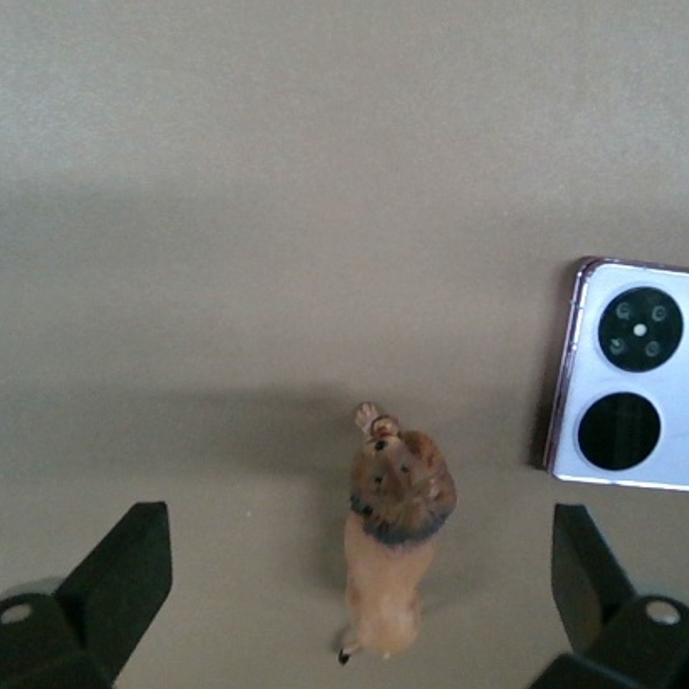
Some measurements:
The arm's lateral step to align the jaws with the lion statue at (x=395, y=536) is 0.3 inches right.
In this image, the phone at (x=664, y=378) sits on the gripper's right.
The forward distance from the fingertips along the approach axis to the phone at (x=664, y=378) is 3.0 inches.
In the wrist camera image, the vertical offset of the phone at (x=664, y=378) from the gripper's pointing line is 1.0 inches up.
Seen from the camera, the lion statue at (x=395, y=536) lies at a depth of 7.2 inches.
